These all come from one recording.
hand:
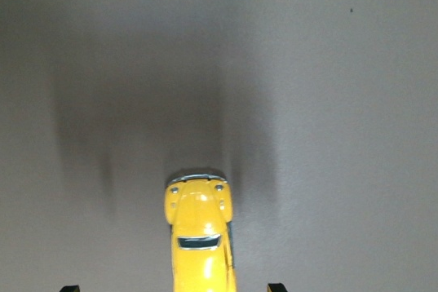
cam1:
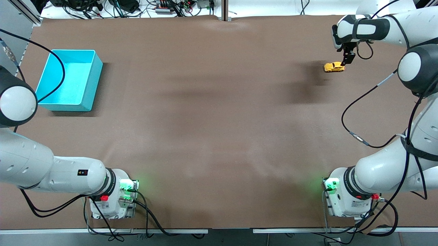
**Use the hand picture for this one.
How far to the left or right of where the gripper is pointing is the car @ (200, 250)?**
Right 0.014 metres

